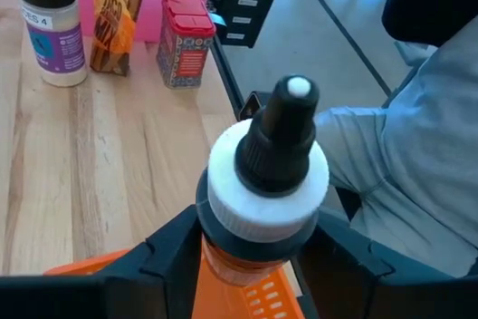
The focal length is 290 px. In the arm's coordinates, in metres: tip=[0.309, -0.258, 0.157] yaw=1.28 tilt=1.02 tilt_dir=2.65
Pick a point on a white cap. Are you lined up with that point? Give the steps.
White cap: pixel (261, 213)
Spot straight below the gripper: (246, 213)
Gap right in the image: about -0.011 m (measured parallel to the ground, though from here the point appears right of the landing spot)
Gap up in the image: about -0.018 m
Image right, in the arm's axes = (cos(yaw), sin(yaw)) = (cos(1.28), sin(1.28)) = (0.287, 0.958)
Image up, in the arm's axes = (-sin(yaw), cos(yaw)) = (-0.958, 0.287)
Move = gap right * image right + gap up * image up = -0.011 * (0.287, 0.958) + (-0.018) * (-0.958, 0.287) = (0.014, -0.016) m
Goal = tip + move = (0.309, -0.258) + (0.014, -0.016) = (0.323, -0.274) m
Length of the move = sqrt(0.014^2 + (-0.016)^2) = 0.021 m
Lined up (within 0.02 m)? 0.021 >= 0.02, so no
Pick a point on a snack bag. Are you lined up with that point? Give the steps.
Snack bag: pixel (113, 33)
Spot straight below the gripper: (246, 213)
Gap right in the image: about -0.096 m
Gap up in the image: about 0.236 m
Image right, in the arm's axes = (cos(yaw), sin(yaw)) = (cos(1.28), sin(1.28)) = (0.287, 0.958)
Image up, in the arm's axes = (-sin(yaw), cos(yaw)) = (-0.958, 0.287)
Move = gap right * image right + gap up * image up = -0.096 * (0.287, 0.958) + 0.236 * (-0.958, 0.287) = (-0.254, -0.024) m
Goal = tip + move = (0.309, -0.258) + (-0.254, -0.024) = (0.055, -0.282) m
Length of the move = sqrt((-0.254)^2 + (-0.024)^2) = 0.255 m
Lined up (within 0.02 m)? 0.255 >= 0.02, so no
